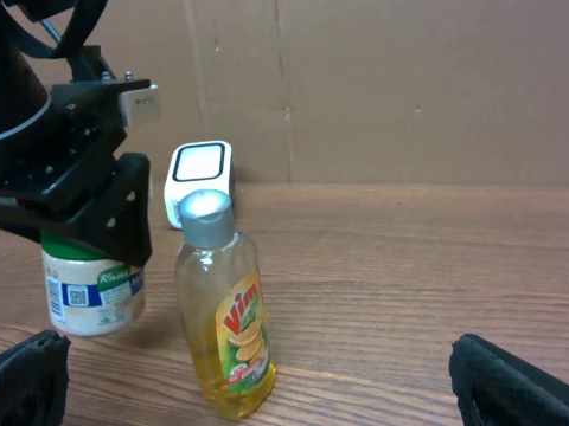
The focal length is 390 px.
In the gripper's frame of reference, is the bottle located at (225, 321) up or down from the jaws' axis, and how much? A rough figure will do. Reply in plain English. The up/down offset of the bottle located at (225, 321) from the tool axis, in the end effector's frame, is 0.09 m down.
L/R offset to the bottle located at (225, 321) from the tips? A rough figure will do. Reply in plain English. The horizontal offset in the image from the tool tip to the bottle located at (225, 321) is 0.03 m left.
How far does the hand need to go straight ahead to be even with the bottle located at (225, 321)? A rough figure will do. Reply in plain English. The forward offset of the bottle located at (225, 321) from the gripper's fingertips along the tool axis is 0.11 m.
